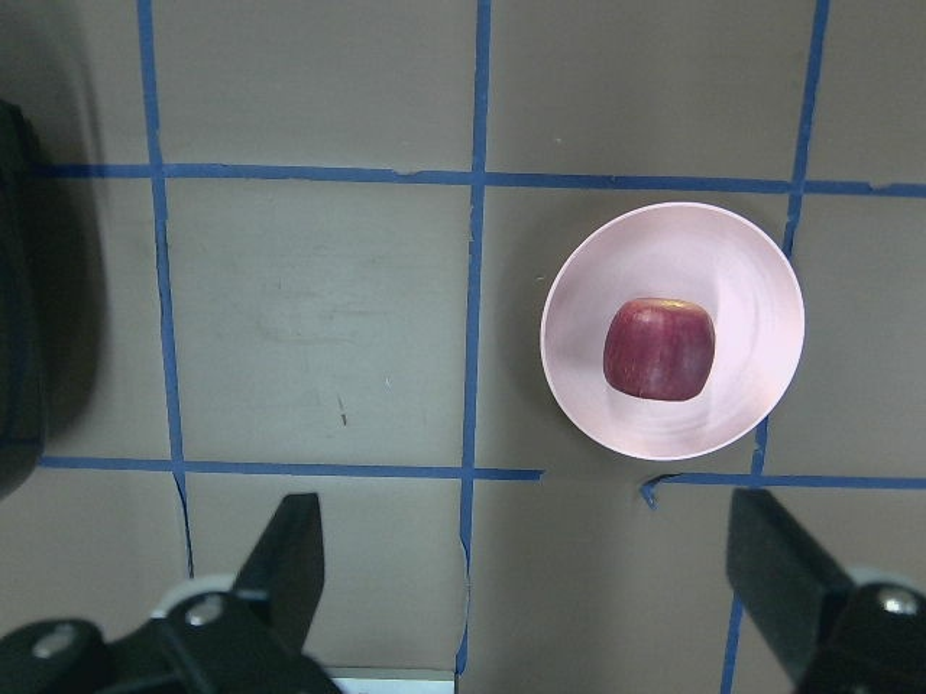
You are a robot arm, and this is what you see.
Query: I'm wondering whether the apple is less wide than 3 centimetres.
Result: no
